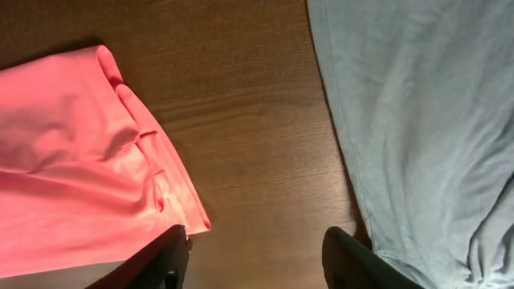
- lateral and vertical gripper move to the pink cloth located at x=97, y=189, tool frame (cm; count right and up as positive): [-14.6, -6.6]
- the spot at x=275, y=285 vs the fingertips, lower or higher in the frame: lower
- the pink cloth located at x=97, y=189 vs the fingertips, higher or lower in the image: higher
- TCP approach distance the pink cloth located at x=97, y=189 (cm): 12.7
